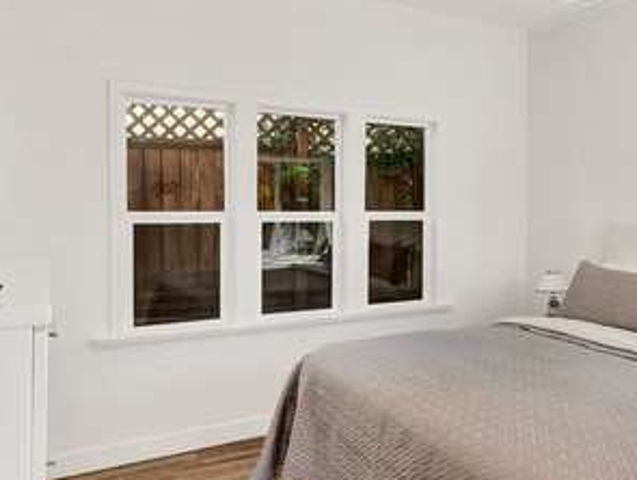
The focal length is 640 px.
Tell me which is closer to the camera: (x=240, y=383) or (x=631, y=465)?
(x=631, y=465)

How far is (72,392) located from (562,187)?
3149 millimetres

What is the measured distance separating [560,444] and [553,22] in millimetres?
3422

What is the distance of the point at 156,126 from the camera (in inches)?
144

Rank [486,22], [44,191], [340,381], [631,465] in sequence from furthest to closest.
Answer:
[486,22]
[44,191]
[340,381]
[631,465]

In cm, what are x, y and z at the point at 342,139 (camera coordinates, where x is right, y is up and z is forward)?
(17, 64, 403)

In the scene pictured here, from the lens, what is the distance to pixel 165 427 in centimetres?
368

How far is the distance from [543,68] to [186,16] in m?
2.43

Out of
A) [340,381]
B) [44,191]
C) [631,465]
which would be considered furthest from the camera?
[44,191]

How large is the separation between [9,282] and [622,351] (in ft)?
7.50

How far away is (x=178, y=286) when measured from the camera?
3785 mm

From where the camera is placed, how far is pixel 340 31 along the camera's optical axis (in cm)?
392

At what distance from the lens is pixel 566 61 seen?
4110mm

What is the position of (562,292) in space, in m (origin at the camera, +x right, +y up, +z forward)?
(1.66, -0.36, 4.10)

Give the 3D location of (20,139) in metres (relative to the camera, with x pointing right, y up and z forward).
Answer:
(-1.36, 0.49, 3.35)

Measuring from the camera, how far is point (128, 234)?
3618 millimetres

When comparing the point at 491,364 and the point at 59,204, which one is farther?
the point at 59,204

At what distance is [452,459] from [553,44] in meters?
3.43

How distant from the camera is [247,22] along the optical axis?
3704mm

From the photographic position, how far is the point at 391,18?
4.04 metres

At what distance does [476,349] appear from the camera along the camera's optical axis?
278 centimetres

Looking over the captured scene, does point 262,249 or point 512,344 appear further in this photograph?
point 262,249

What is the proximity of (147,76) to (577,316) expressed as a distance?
263 centimetres
